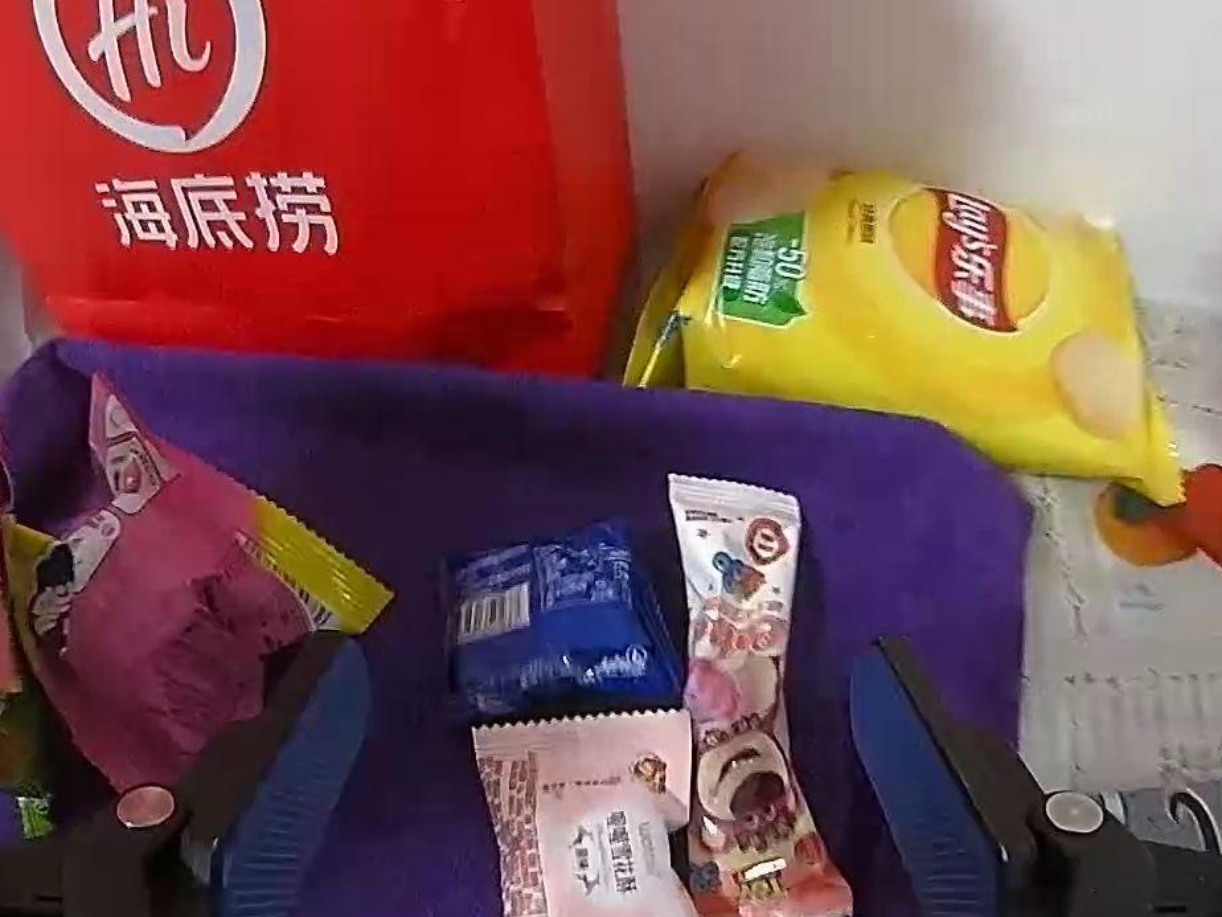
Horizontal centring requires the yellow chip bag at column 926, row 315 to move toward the left.
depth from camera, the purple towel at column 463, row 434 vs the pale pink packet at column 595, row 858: farther
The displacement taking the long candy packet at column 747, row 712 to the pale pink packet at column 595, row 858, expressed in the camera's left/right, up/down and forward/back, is 3.5 centimeters to the left, 2.8 centimeters down and 1.8 centimeters back.
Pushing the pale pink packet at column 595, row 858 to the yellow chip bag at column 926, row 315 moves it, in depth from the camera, farther
